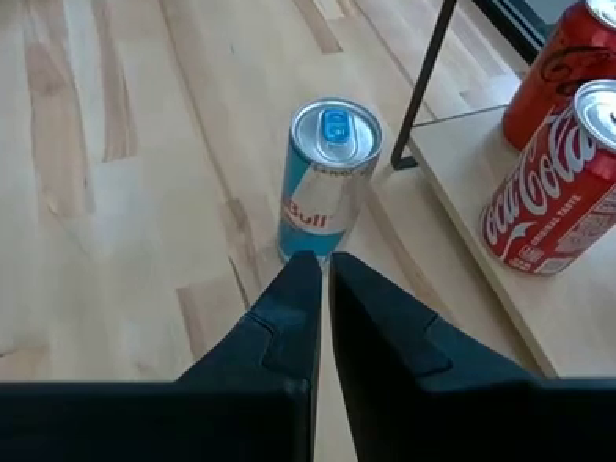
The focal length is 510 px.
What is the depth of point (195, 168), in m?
0.428
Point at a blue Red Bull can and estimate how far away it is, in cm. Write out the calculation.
Location: (337, 137)
Edge pixels: (285, 175), (368, 186)
Size in the image = sqrt((368 - 285)^2 + (186 - 175)^2) = 84 px
Physical size: about 4.8 cm
Distance from the camera = focal length * physical size / size in the image = 510 * 4.8 / 84 = 29.1 cm
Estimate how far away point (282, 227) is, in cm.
35.1
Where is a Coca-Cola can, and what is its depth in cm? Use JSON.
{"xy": [594, 164], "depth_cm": 25.2}
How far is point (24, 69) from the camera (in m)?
0.480
